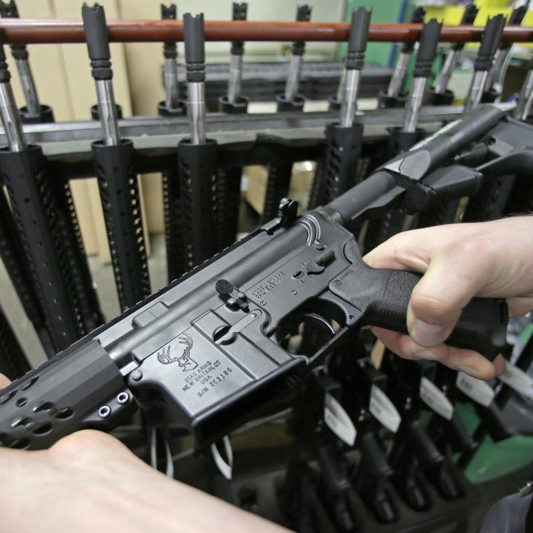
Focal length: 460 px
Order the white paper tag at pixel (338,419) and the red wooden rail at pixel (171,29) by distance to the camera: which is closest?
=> The red wooden rail
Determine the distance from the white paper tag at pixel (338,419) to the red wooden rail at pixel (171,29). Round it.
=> 47 centimetres
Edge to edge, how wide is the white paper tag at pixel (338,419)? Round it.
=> 3 centimetres
